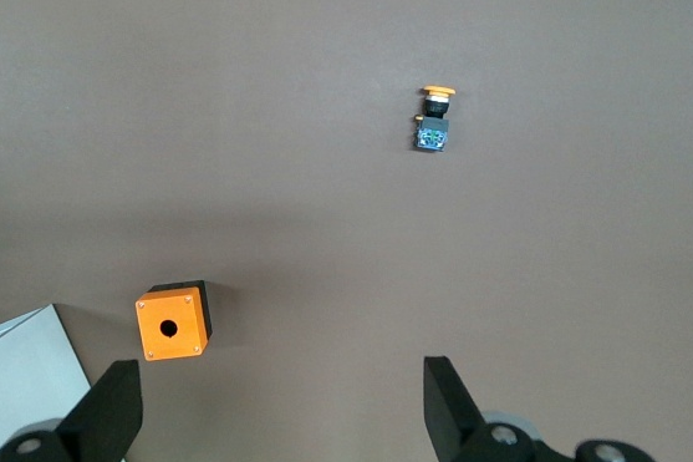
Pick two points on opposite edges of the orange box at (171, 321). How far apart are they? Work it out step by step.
Actual size ≈ 8.6 cm
Opposite edges: (138, 326), (208, 316)
Apparent size = √((208 - 138)² + (326 - 316)²) = 71 px
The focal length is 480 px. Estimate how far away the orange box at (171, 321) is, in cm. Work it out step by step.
Distance from the camera = focal length × actual size / apparent size = 480 × 8.6 / 71 = 58.1 cm
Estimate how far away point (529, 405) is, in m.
0.663
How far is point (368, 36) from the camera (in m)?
0.606
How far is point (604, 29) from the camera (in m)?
0.600
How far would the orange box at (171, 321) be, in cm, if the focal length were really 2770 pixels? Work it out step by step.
Distance from the camera = focal length × actual size / apparent size = 2770 × 8.6 / 71 = 335.5 cm
